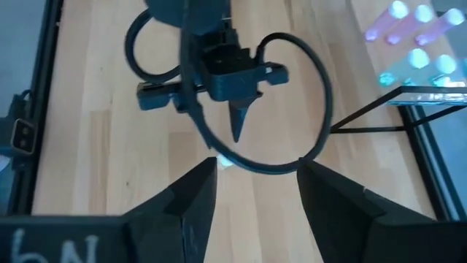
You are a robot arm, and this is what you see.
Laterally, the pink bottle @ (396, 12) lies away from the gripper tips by 0.226m to the right.
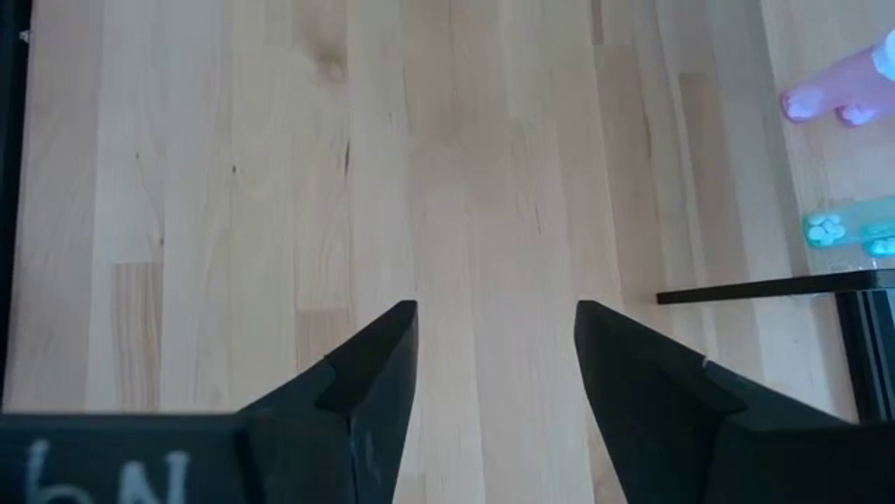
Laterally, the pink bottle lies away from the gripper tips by 0.228m to the right.
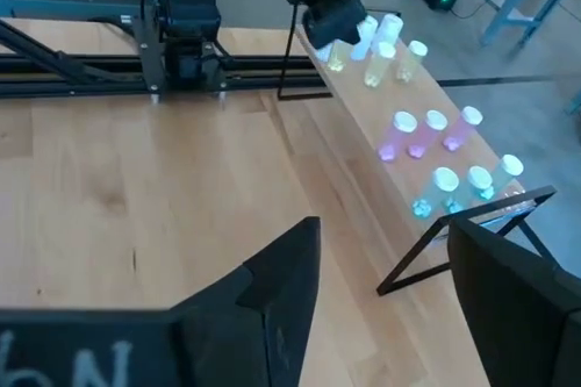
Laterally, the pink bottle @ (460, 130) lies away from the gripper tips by 0.140m to the right.
